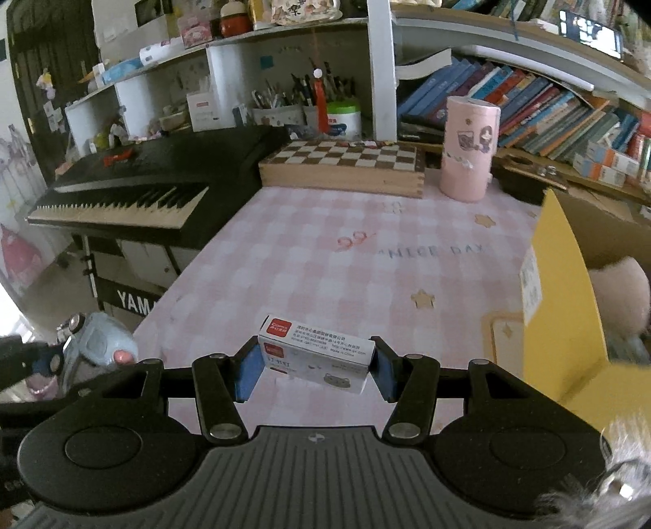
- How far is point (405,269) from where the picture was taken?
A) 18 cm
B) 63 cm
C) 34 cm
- C)
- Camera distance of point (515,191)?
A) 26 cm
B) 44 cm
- B)
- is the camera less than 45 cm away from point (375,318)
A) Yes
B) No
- A)
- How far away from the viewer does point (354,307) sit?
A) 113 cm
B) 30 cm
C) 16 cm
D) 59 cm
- B)
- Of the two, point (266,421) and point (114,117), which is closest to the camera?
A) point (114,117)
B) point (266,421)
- B)
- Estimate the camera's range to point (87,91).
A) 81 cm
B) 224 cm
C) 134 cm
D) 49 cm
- A)
